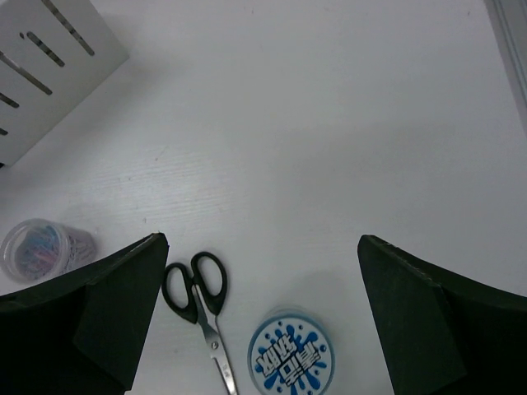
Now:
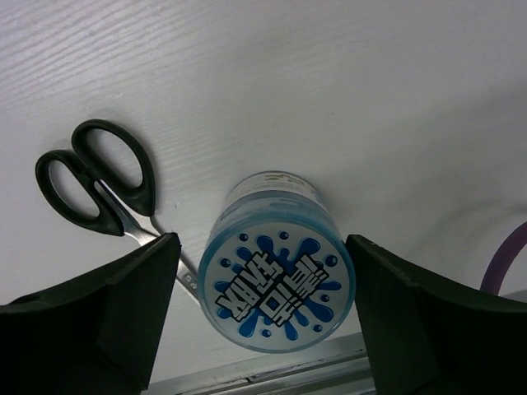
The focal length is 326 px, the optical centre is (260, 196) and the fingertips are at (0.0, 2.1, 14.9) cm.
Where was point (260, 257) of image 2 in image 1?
[286, 337]
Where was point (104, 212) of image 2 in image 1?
[190, 305]
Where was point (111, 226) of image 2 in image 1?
[191, 316]
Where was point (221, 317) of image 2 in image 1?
[257, 371]
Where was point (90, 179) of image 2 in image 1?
[191, 283]
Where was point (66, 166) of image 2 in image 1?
[182, 273]
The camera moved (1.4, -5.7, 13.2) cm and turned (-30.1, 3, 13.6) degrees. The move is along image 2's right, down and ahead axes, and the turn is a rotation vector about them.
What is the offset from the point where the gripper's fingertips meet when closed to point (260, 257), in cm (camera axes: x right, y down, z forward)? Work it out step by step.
In image 1: (286, 337)
Lens distortion: small
With the camera's turn undone = (286, 337) rotated by (30.1, -3, -13.6) degrees = (278, 152)
Disparity in y = 152 − 257 = -105 px
Pixels from centre = 152 − 196 = -44 px
Depth = (focal length × move down − pixels from centre × move ahead) / disparity = (326 × (-5.7) − (-44) × 13.2) / (-105) = (-1858.2 − (-580.8)) / (-105) = -1277.4 / (-105) = 12.2 cm
Right of the camera = (x − centre x) × depth / focal length = (260 − 260) × 12.2 / 326 = 0.0 cm
Down from the camera = (y − centre y) × depth / focal length = (257 − 196) × 12.2 / 326 = 2.3 cm
From the fingertips = (right, down, depth) − fingertips = (0.0, 2.3, 12.2) − (0.0, 2.1, 14.9) = (0.0, 0.2, -2.7) cm
If I closed now, would that point be between the fingertips? no
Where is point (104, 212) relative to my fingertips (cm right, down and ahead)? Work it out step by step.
In image 1: (190, 305)
Lens distortion: small
With the camera's turn undone = (190, 305) rotated by (30.1, -3, -13.6) degrees = (182, 146)
Disparity in x = 182 − 104 = 78 px
Pixels from centre = 182 − 260 = -78 px
Depth = (focal length × move right − pixels from centre × move ahead) / disparity = (326 × 1.4 − (-78) × 13.2) / 78 = (456.4 − (-1029.6)) / 78 = 1486 / 78 = 19.1 cm
Right of the camera ≈ -9.3 cm
Down from the camera ≈ 1.0 cm
From the fingertips = (right, down, depth) − fingertips = (-9.3, 1.0, 19.1) − (0.0, 2.1, 14.9) = (-9.3, -1.1, 4.2) cm
If I closed now, would that point be between the fingertips? no
